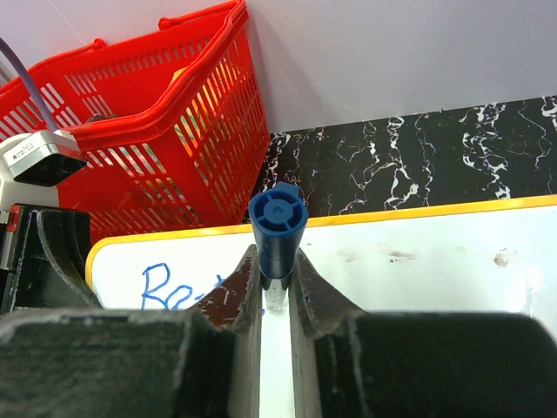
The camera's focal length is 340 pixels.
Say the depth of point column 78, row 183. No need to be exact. About 42 cm.
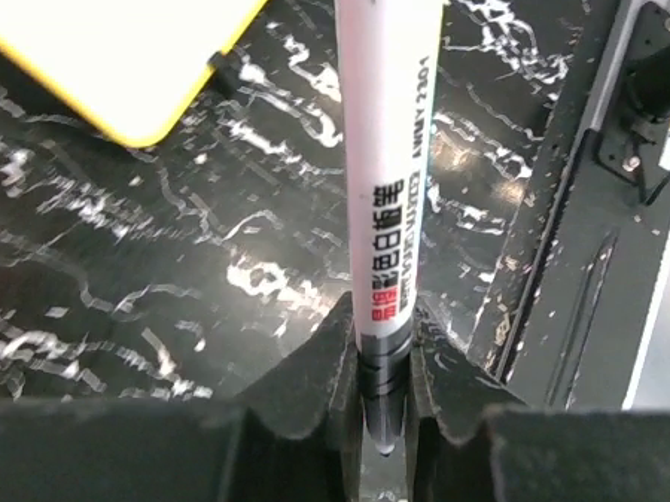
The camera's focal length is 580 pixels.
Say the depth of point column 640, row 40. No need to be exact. About 55 cm.
